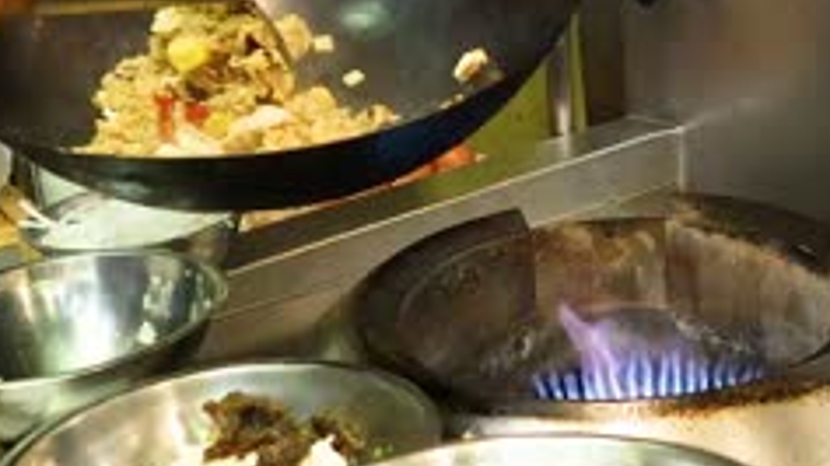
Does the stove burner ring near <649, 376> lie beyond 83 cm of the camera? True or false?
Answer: true
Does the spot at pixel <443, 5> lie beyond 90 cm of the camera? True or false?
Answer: true
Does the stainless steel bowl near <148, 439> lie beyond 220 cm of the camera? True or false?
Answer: false
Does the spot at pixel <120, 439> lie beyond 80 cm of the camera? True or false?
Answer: true
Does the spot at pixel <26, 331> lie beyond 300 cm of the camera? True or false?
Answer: false
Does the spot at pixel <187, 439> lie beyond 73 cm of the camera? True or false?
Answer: true
